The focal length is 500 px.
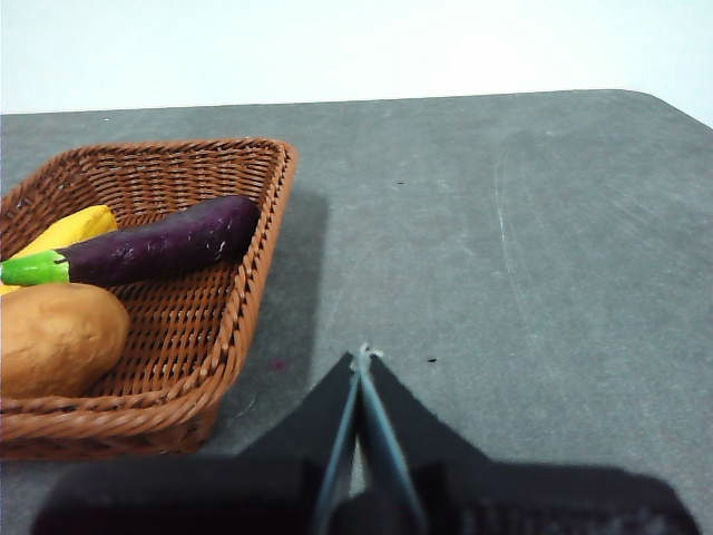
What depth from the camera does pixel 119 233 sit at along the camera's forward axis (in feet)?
0.977

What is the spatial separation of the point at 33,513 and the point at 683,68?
86.5 centimetres

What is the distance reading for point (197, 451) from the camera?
0.242m

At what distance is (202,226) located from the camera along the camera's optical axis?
0.325 m

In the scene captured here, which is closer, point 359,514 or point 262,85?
point 359,514

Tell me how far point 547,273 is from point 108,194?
0.351 meters

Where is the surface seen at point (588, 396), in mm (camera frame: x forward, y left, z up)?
(267, -118, -69)

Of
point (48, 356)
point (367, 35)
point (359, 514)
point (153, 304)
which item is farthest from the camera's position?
point (367, 35)

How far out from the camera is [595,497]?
5.4 centimetres

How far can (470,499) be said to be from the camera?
5.3cm

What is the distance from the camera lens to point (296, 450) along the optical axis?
0.080m

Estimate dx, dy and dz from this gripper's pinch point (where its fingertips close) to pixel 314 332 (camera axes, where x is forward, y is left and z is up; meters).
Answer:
(0.179, 0.032, -0.016)

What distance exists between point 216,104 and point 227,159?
0.355 m

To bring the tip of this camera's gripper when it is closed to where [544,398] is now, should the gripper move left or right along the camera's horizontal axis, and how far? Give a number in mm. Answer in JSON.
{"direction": "right", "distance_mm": 94}

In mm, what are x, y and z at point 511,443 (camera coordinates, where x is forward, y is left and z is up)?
(244, -71, -86)

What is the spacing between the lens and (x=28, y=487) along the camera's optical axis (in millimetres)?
229

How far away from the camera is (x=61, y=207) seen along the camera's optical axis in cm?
37.9

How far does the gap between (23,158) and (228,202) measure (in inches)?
14.65

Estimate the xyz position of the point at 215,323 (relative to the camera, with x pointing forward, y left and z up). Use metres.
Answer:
(0.306, 0.091, -0.035)

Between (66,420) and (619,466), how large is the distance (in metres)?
0.235

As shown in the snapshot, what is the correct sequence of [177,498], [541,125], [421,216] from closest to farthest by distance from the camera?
[177,498]
[421,216]
[541,125]

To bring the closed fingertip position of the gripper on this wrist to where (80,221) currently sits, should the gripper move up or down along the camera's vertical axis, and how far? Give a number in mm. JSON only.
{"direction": "up", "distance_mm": 56}

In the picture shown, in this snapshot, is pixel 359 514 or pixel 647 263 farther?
pixel 647 263

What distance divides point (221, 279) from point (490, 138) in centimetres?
37.5

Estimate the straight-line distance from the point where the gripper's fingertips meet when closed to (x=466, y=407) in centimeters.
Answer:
14.7

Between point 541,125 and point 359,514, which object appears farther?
point 541,125

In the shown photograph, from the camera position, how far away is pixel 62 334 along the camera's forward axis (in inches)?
9.11
